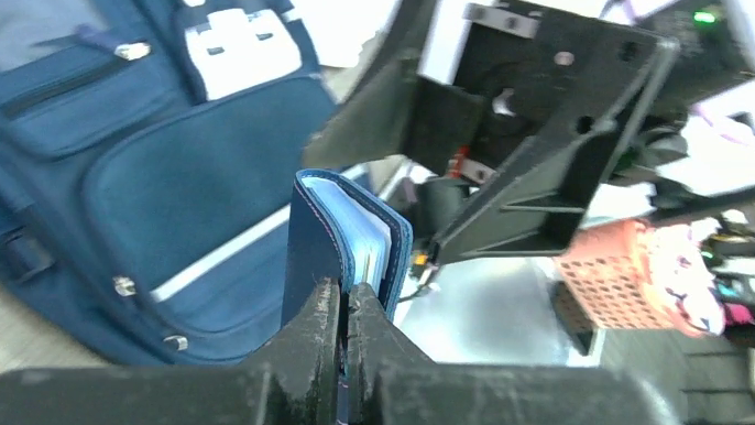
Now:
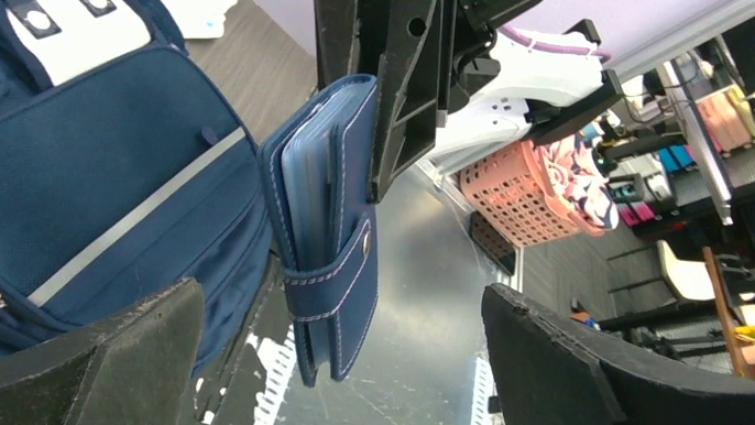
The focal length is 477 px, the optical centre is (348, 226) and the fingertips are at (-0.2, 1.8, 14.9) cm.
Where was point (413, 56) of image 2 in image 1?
[561, 150]
